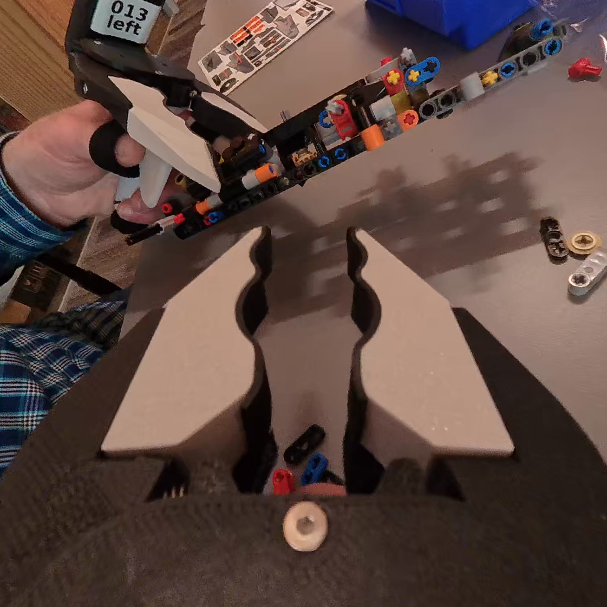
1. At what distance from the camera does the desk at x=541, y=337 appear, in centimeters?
16.2cm.
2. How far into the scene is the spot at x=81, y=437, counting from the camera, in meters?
0.067m.
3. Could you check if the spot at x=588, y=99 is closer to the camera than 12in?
Yep.
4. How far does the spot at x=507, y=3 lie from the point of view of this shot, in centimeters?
23.2cm.
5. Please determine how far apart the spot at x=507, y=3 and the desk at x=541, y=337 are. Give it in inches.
9.1in.
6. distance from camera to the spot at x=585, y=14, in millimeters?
217mm.
